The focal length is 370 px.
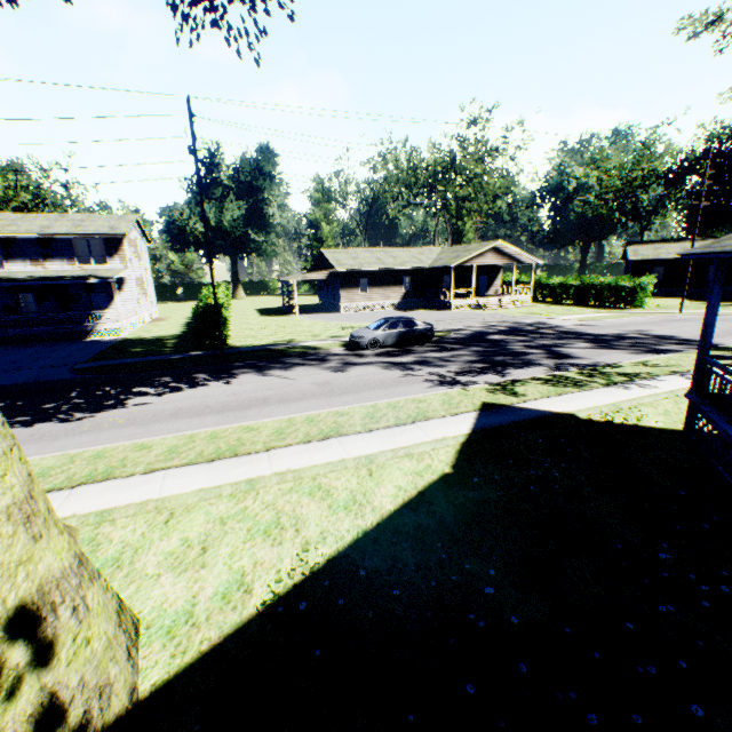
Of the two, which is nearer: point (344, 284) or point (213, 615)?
point (213, 615)

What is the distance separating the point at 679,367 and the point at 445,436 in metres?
11.9

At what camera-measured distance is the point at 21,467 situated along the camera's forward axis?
10.4 feet

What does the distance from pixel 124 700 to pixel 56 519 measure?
188cm

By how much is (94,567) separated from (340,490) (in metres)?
4.40

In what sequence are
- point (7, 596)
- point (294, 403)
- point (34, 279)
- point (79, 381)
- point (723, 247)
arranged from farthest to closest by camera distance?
point (34, 279) → point (79, 381) → point (294, 403) → point (723, 247) → point (7, 596)

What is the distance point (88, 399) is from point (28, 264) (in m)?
24.9

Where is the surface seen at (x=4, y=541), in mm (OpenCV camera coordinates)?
(-2774, 1345, 2805)

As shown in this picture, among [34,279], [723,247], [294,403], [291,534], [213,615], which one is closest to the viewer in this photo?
[213,615]

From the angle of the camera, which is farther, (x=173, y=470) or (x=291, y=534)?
(x=173, y=470)

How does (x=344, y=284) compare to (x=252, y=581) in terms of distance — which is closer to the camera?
(x=252, y=581)

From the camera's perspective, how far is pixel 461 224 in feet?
230

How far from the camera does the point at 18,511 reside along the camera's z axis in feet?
9.71

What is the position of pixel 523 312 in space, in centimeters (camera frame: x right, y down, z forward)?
(1458, -493, 3394)

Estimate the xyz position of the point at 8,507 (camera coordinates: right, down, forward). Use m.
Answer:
(-2.82, 1.11, 2.89)

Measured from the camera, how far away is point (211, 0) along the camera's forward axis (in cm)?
1280

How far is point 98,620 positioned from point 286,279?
1473 inches

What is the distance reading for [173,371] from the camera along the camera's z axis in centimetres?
1750

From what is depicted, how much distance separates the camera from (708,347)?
8797 millimetres

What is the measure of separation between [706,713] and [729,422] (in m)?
5.94

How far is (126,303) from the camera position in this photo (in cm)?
3238

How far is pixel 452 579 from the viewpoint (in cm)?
522

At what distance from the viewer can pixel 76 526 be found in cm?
665
